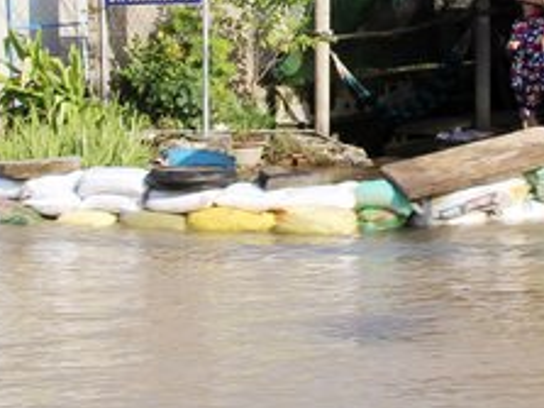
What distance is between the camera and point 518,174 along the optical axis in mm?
12308

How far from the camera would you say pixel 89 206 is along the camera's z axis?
12506mm

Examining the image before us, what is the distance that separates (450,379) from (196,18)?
948cm

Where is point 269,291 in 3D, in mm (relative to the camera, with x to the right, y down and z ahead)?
(-15, 456, 9862)

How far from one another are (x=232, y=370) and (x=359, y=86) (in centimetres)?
1026

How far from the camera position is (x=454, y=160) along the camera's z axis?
12.2 meters

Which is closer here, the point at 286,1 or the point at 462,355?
the point at 462,355

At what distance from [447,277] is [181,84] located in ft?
21.2

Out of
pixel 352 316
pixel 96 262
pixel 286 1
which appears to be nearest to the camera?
pixel 352 316

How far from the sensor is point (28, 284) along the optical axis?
10.1 meters

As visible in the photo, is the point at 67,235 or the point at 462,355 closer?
the point at 462,355

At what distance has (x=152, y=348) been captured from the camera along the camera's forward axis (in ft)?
27.7

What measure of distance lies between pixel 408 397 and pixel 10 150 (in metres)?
7.12

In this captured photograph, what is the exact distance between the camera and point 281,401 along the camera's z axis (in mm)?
7414

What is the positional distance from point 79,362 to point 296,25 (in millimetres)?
9656

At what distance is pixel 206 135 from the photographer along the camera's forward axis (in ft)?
50.2

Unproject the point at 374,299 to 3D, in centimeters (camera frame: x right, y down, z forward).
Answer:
(51, 48, 960)

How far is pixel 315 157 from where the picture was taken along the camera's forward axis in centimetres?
1540

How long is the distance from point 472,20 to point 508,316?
990cm

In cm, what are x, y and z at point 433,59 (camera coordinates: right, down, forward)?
(168, -151, 1999)

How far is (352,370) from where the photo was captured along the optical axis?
7967 millimetres

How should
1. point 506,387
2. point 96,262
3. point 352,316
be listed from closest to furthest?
point 506,387 → point 352,316 → point 96,262
